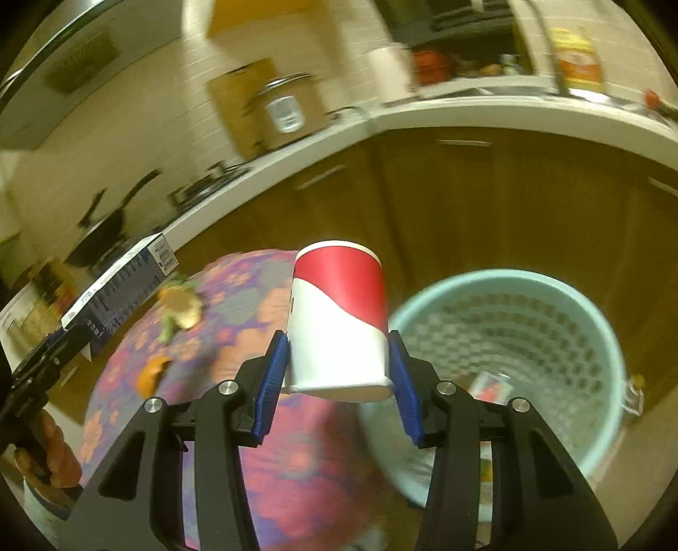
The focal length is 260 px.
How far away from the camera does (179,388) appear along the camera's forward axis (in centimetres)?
25.5

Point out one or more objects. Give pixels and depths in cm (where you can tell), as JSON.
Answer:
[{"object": "bin", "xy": [521, 339], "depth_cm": 29.3}, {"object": "carton", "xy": [123, 284]}, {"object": "orange peel", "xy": [153, 373], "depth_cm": 27.1}]

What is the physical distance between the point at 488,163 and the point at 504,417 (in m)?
0.576

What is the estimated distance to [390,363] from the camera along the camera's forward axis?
10.0 cm

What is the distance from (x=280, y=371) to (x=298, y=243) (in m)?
0.611

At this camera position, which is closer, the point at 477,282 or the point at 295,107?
the point at 477,282

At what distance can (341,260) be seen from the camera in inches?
4.86

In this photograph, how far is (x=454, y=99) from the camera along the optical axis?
1.601 feet

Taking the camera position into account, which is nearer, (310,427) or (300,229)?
(310,427)

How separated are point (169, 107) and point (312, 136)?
691 millimetres

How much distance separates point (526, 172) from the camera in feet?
1.313

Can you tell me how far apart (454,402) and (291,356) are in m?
0.068

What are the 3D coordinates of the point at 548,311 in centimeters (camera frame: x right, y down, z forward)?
(25.3, 4.3, 23.7)

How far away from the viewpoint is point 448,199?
2.153 feet

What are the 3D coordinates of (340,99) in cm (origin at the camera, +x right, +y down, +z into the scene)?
(0.8, -89.1, 111.0)

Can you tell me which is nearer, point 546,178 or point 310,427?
point 310,427

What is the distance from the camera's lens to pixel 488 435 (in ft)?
0.198

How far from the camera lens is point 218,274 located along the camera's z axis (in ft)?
1.466
